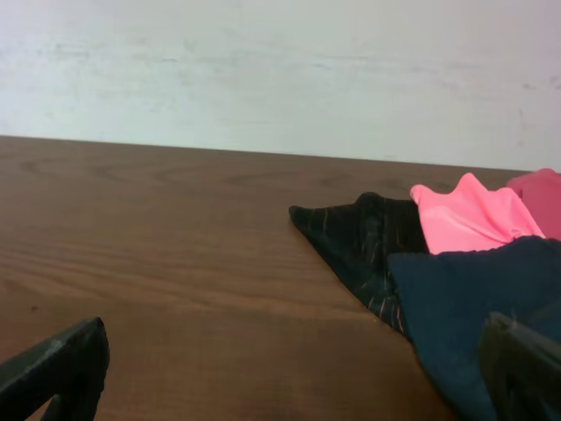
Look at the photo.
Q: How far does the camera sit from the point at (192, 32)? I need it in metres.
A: 0.539 metres.
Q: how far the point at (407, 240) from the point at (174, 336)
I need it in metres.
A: 0.252 metres.
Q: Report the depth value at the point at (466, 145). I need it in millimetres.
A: 573 millimetres.
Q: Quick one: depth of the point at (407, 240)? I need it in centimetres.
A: 40.5 centimetres.
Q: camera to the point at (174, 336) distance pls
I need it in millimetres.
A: 303 millimetres.
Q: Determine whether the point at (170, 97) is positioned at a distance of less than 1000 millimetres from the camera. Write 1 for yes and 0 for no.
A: 1
